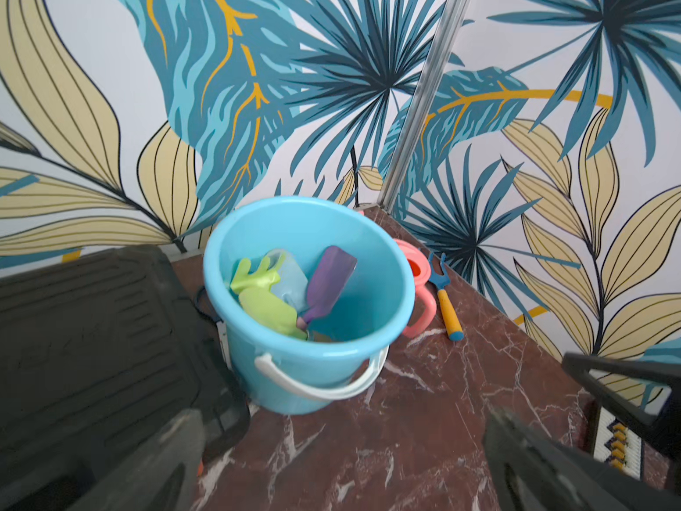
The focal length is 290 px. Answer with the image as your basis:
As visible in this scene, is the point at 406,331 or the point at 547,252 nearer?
the point at 406,331

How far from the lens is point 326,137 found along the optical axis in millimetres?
597

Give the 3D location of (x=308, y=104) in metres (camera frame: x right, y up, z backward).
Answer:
(-0.057, 0.254, -0.527)

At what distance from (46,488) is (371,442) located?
30.5 cm

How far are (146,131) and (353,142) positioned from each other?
39.7 cm

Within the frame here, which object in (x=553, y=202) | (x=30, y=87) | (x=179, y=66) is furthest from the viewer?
(x=553, y=202)

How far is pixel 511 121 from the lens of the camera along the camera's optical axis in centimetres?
57.0

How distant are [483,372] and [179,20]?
636 mm

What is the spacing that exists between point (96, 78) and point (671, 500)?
0.552 metres

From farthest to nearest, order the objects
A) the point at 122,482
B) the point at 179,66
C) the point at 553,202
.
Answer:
the point at 553,202 → the point at 179,66 → the point at 122,482

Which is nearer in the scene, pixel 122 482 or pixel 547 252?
pixel 122 482

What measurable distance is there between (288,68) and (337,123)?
15.0cm

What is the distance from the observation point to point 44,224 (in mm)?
381

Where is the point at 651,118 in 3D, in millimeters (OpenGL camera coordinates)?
(462, 190, -430)

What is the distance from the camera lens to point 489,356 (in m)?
0.521

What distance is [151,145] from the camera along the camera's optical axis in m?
0.408

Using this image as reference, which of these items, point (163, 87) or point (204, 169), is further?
point (204, 169)

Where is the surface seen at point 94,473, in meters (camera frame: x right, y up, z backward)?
(-0.190, -0.157, -0.231)

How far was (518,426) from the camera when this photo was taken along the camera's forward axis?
0.081m

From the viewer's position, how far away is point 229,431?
28.6 cm

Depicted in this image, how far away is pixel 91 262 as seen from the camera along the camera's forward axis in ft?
1.183

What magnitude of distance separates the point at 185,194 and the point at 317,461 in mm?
409

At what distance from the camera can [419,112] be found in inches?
27.38
